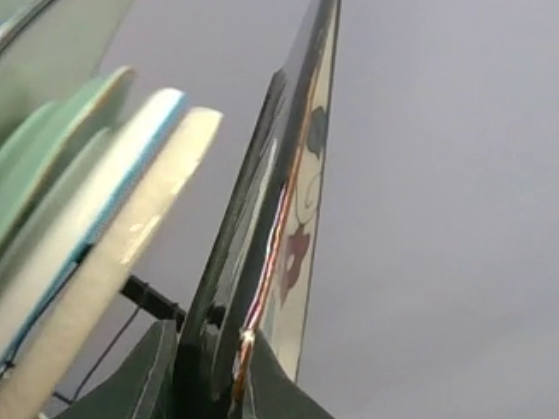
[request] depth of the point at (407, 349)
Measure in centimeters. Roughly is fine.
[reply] About 56 centimeters
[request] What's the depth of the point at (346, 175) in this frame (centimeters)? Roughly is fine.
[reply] About 55 centimeters
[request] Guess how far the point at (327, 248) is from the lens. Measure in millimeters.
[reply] About 565 millimeters
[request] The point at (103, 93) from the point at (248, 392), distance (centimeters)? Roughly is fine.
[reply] About 20 centimeters
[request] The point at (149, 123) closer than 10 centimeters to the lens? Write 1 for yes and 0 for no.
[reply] 0
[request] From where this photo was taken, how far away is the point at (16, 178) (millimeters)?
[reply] About 240 millimeters
